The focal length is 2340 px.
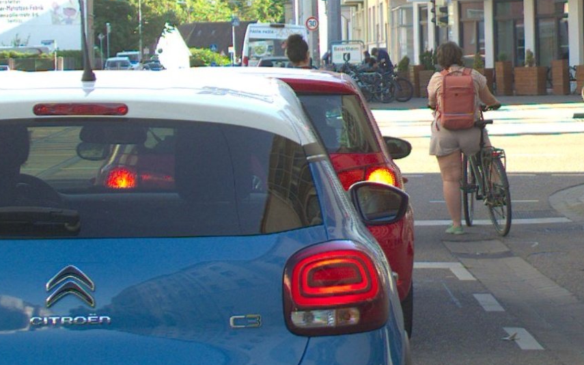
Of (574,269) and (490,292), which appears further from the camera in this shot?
(574,269)

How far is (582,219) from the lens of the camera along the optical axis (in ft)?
70.5

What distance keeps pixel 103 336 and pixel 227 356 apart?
0.30 meters

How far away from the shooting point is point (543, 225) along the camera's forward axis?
2114 cm

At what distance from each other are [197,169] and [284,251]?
0.97 ft

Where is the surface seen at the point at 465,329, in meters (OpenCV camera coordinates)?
(0.98, 0.83, 13.28)

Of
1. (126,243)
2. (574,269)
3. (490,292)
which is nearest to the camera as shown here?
(126,243)

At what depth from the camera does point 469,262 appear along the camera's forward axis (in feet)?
58.1

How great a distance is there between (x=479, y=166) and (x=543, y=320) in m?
6.61

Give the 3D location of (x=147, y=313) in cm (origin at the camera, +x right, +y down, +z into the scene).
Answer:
(-34, 31, 564)

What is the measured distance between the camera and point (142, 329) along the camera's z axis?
5619mm

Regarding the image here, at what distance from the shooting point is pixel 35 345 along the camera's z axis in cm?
562

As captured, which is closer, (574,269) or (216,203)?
(216,203)

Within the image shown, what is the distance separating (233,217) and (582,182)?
21.2 m

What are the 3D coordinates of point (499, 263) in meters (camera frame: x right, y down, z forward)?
(1.60, 0.62, 17.99)

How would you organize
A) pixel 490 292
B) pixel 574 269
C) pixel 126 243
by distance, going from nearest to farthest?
pixel 126 243 → pixel 490 292 → pixel 574 269

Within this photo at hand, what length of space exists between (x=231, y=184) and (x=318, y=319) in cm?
41

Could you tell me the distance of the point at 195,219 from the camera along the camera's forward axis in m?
5.67

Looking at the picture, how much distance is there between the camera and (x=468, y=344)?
12383 mm

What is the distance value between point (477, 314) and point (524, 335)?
1.16m

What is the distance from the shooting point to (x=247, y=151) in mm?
5991

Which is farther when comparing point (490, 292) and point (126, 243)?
point (490, 292)

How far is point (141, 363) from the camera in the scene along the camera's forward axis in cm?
561
